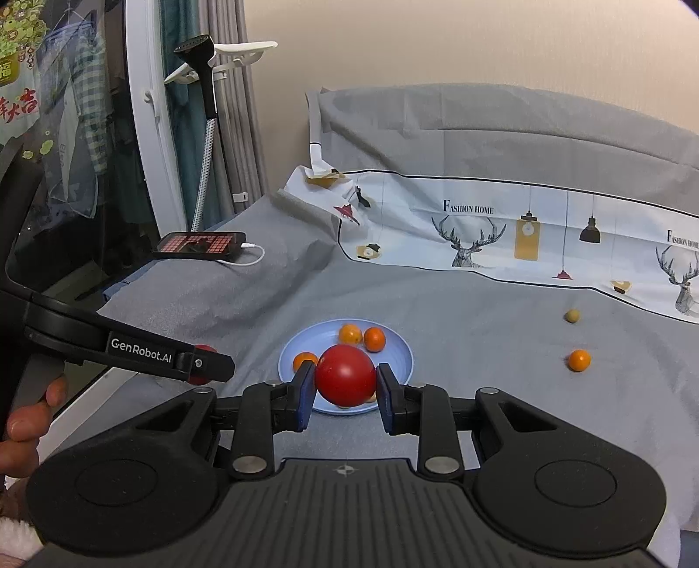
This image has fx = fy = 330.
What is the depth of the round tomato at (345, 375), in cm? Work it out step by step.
Physical size ≈ 2.6 cm
Opposite edges: (345, 344), (345, 407)
Size in the image = 407 - 344 = 63 px
Depth = focal length · physical size / size in the image = 330 · 2.6 / 63 = 13.6 cm
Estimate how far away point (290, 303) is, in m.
0.62
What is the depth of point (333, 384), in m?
0.13
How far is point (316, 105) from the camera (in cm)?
77.6
